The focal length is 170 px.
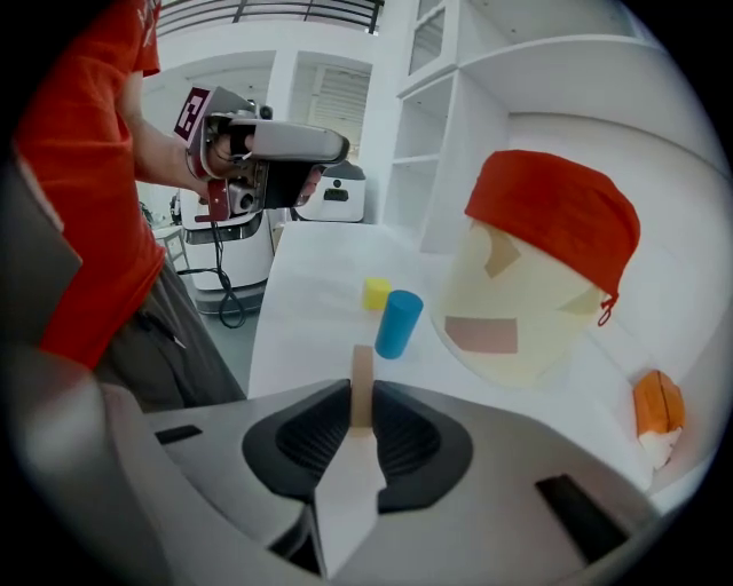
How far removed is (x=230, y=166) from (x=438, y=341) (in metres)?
0.275

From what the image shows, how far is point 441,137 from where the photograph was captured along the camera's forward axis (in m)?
0.489

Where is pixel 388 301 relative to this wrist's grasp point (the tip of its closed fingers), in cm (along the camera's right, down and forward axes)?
(2.3, -4.6, 2.6)

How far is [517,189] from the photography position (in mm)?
94

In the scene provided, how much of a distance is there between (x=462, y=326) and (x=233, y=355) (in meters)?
1.171

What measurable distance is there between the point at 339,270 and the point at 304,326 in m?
0.140

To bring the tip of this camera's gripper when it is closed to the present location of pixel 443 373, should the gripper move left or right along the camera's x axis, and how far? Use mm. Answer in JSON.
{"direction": "right", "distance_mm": 79}

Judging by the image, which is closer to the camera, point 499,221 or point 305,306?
point 499,221

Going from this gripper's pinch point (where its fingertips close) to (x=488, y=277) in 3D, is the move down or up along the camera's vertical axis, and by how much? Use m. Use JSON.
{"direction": "up", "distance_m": 0.065}

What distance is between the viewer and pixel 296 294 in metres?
0.218

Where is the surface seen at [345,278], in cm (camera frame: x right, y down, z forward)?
(-3.6, -2.1, 27.2)

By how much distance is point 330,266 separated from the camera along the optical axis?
300 millimetres

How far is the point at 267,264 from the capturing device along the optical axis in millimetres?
1105

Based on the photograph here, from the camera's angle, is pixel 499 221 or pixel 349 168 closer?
pixel 499 221

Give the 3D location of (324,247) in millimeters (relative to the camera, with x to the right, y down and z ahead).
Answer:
(-97, -99, 374)

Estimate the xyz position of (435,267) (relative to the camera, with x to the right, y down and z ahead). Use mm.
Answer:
(157, -57, 382)

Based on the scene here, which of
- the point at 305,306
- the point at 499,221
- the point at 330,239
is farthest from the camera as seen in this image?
the point at 330,239

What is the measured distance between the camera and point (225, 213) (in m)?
0.127

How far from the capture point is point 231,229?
899 millimetres

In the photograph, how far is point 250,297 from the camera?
40.10 inches

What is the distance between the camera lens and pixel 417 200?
2.041 feet

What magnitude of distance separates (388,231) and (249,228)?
947 millimetres

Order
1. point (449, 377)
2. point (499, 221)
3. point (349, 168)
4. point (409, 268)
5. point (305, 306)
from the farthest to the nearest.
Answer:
point (349, 168) > point (409, 268) > point (305, 306) > point (449, 377) > point (499, 221)

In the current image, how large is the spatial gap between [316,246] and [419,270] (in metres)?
0.231

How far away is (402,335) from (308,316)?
0.356ft

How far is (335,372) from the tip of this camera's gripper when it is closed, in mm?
40

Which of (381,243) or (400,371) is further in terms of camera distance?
(381,243)
